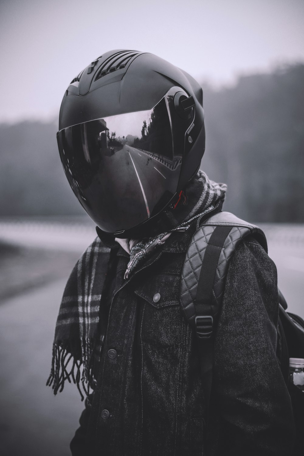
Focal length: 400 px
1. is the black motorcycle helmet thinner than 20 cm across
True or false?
false
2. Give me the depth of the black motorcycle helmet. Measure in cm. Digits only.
58.2
